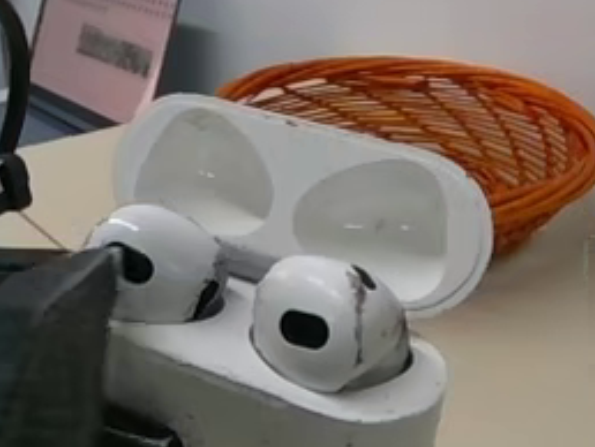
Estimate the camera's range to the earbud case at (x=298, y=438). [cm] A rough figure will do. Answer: 12 cm or so.
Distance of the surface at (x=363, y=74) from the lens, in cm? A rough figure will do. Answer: I'd say 72 cm.
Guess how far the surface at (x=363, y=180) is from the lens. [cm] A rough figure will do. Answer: 14 cm from the camera.
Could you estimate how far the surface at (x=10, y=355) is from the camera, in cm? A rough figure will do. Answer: It's about 7 cm away.
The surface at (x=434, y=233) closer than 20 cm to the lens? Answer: Yes.
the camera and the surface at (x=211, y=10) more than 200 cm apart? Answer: No.
